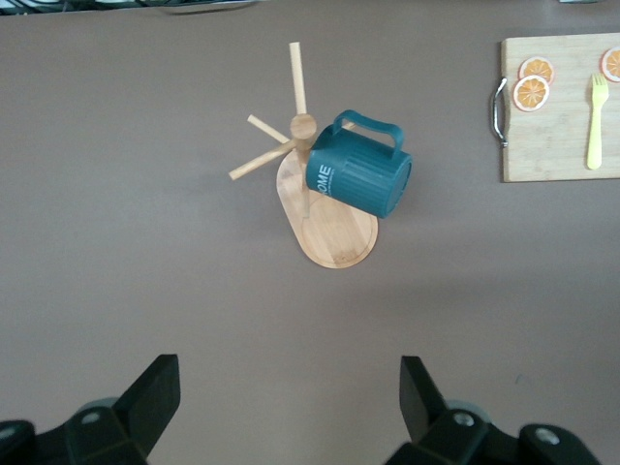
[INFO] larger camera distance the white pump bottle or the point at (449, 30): not in this picture
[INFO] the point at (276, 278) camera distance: 0.65 meters
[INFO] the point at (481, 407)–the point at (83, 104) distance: 0.87 meters
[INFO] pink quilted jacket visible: no
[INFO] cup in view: yes
